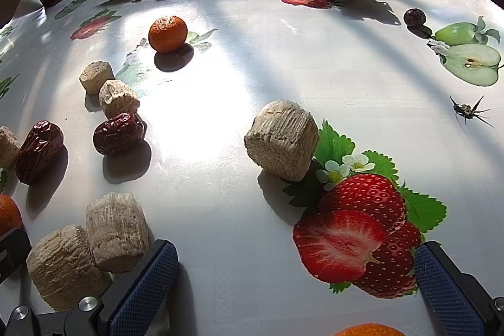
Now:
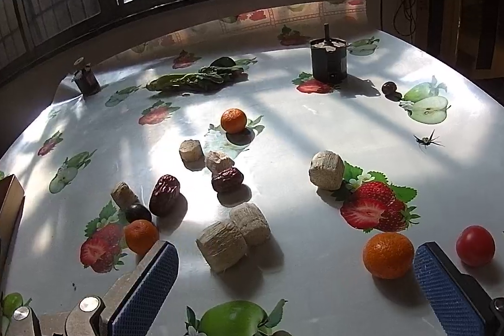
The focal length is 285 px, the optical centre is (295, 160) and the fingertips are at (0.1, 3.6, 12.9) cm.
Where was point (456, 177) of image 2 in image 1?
out of view
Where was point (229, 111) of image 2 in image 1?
[162, 19]
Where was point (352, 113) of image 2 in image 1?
[355, 40]
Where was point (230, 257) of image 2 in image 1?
[72, 302]
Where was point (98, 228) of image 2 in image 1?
out of view
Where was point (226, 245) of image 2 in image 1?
[61, 283]
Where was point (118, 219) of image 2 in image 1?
[0, 180]
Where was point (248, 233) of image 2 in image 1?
[101, 262]
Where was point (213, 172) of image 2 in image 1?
[103, 118]
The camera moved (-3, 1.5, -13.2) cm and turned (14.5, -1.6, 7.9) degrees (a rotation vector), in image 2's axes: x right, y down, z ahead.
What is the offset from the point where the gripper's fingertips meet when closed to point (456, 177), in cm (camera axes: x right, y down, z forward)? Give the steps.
Same point in image 1: out of view, so can't triangulate
Depth by eye: about 25.1 cm
Right of the camera: about 15.9 cm
Down from the camera: about 1.8 cm
Offset = (right, down, depth) - fingertips = (15.9, 1.8, 25.1) - (0.1, 3.6, 12.9) = (15.8, -1.8, 12.2) cm
Between the fingers? no
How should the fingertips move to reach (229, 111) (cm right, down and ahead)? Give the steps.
Same point in image 1: (162, 19)
Lens distortion: too large to triangulate
Depth by eye: about 34.5 cm
Right of the camera: about -8.3 cm
Down from the camera: about -6.1 cm
Offset = (right, down, depth) - fingertips = (-8.3, -6.1, 34.5) - (0.1, 3.6, 12.9) = (-8.4, -9.7, 21.6) cm
Between the fingers? no
